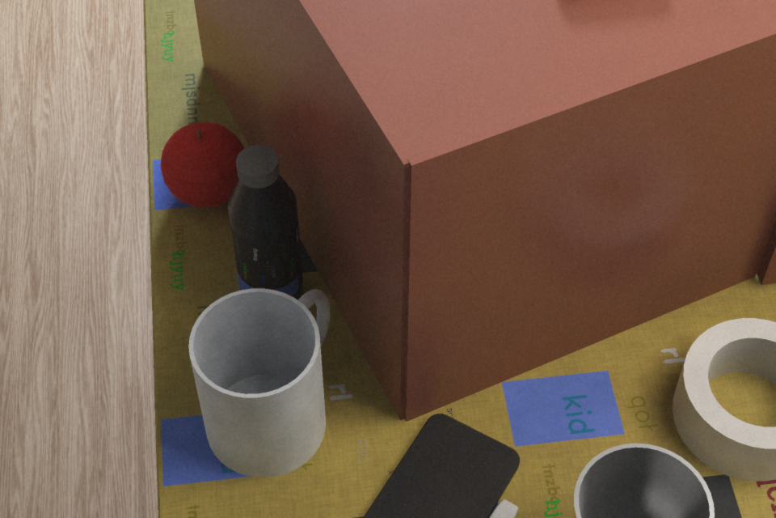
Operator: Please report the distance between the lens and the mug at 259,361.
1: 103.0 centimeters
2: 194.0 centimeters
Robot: 1: 103.0 centimeters
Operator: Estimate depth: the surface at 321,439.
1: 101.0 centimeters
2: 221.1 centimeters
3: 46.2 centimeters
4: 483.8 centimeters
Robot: 1: 101.0 centimeters
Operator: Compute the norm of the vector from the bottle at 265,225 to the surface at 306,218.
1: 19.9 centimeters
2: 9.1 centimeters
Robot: 2: 9.1 centimeters
